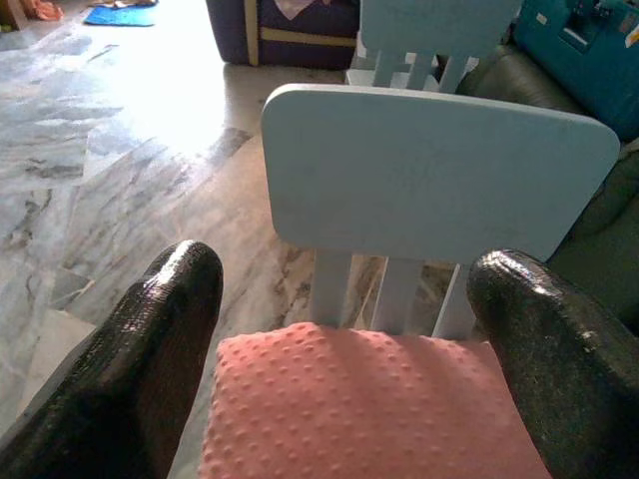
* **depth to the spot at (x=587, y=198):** 455 mm
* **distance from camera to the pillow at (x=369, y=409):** 449 mm
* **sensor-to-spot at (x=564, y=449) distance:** 69 mm
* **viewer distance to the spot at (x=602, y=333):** 65 mm
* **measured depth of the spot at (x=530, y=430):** 79 mm
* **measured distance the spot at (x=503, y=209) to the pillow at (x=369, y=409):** 273 mm
